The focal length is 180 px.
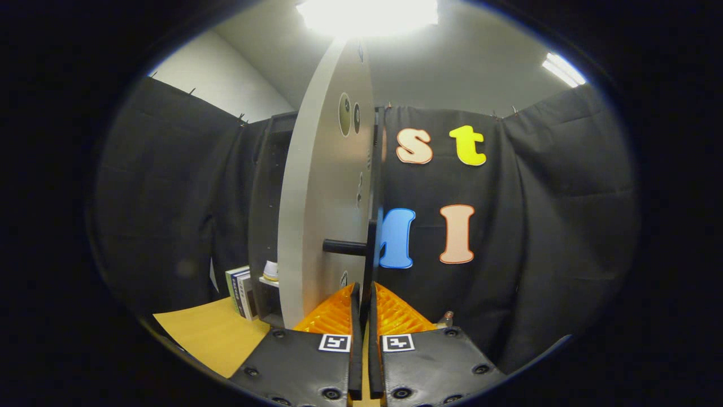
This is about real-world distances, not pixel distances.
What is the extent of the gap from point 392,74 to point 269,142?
1669 millimetres

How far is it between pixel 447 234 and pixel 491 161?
1.570 ft

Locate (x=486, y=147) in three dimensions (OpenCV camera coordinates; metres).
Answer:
(0.612, -0.374, 0.755)

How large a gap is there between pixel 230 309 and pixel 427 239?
3.259 feet

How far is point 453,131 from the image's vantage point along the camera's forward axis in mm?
799

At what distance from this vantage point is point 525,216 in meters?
0.636

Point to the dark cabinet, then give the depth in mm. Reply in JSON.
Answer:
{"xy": [265, 215], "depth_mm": 545}

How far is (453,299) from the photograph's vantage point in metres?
0.680

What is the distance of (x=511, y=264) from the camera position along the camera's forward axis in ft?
2.067

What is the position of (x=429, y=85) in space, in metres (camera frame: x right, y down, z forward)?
(0.640, -1.467, 1.388)

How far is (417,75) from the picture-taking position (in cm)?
130.8

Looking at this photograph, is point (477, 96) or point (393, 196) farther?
point (477, 96)

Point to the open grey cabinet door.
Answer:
[322, 209]

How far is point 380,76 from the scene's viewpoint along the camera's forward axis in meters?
1.410

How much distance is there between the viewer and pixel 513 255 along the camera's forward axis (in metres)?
0.634

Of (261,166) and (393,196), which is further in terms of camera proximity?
(393,196)

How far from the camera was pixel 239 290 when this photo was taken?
20.51 inches

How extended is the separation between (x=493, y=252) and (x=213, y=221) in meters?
1.543

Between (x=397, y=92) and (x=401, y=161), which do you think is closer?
(x=401, y=161)
